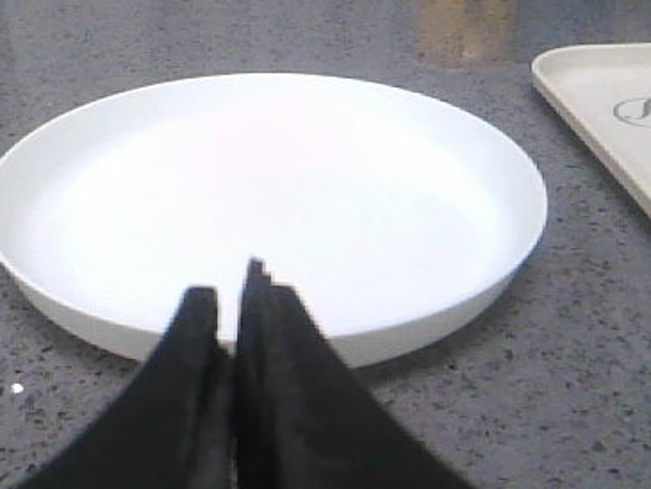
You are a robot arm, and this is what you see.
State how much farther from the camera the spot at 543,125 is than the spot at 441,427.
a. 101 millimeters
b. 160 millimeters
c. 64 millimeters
b
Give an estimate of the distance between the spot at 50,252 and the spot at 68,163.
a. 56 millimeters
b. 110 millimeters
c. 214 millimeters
a
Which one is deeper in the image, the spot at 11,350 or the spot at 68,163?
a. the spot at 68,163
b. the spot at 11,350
a
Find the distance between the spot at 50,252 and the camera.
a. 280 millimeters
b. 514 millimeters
a
